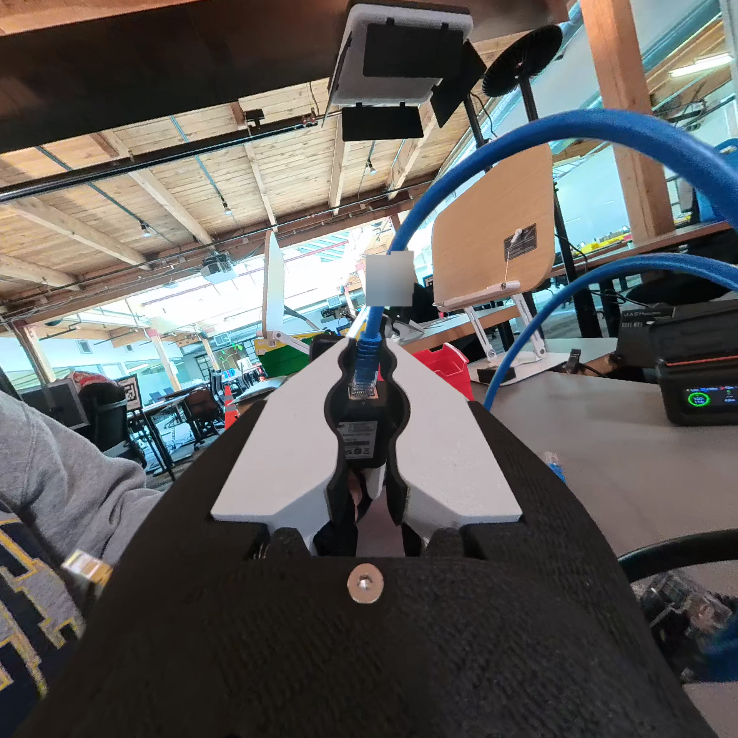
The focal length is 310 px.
- The lit display seen at 703,399 is how far from the camera?
- 266 mm
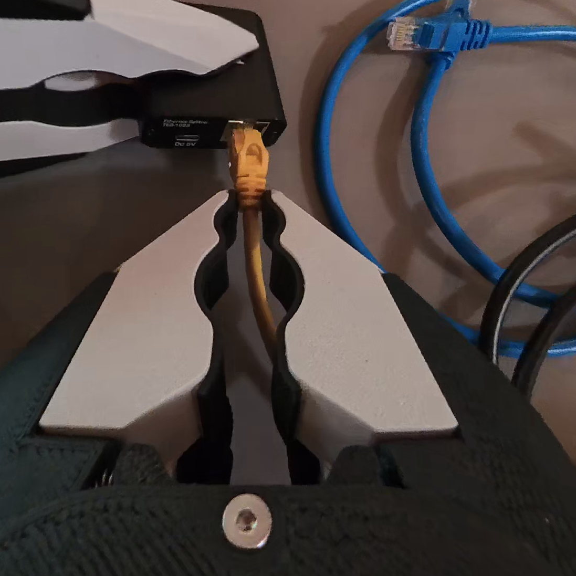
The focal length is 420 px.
- The small black rectangular switch seen at 238,106 is how far from the camera?
- 139 mm
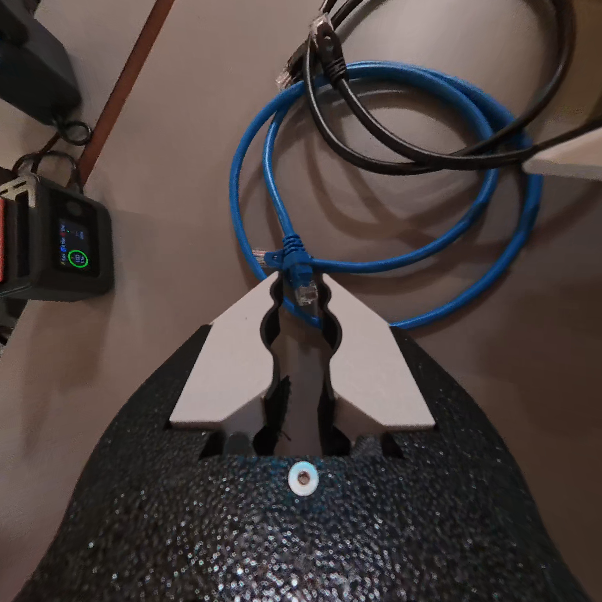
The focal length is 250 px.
- Pixel 128,76 is how far from the camera?
- 217 mm
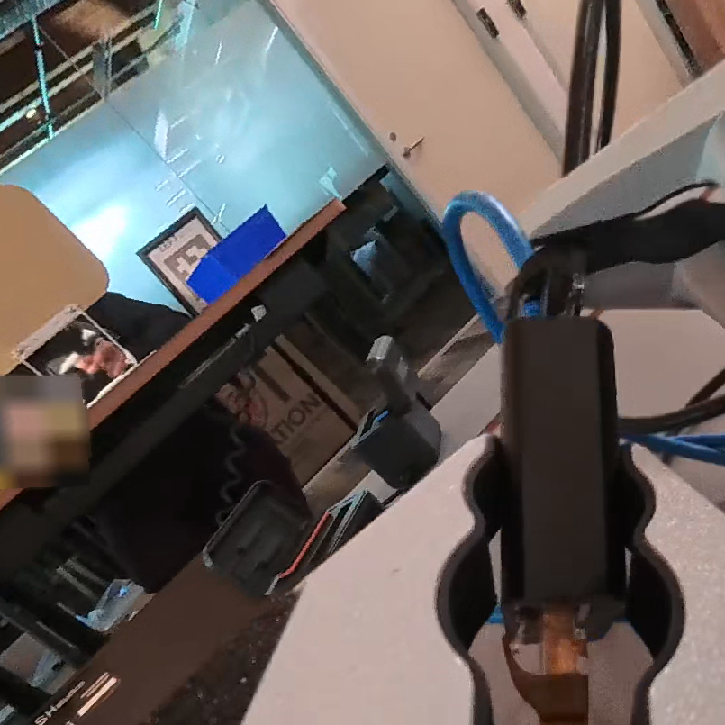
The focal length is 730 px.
- The small black switch seen at 558,453 is how far from the camera?
- 120 mm
